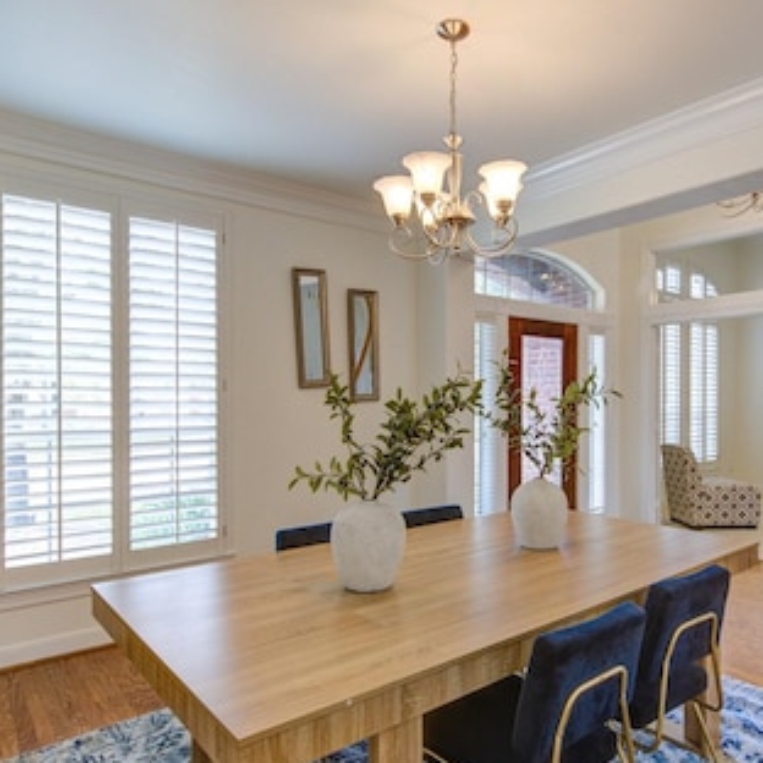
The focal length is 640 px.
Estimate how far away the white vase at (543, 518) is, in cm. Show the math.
Edges: (539, 477), (539, 551)
Physical span ≈ 27.3 cm
Span in pixels = 551 - 477 = 74 px
Distance = focal length * physical span / span in pixels = 640 * 27.3 / 74 = 236.1 cm
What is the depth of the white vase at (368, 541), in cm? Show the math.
Edges: (368, 501), (368, 593)
Physical span ≈ 26.4 cm
Span in pixels = 593 - 501 = 92 px
Distance = focal length * physical span / span in pixels = 640 * 26.4 / 92 = 183.7 cm
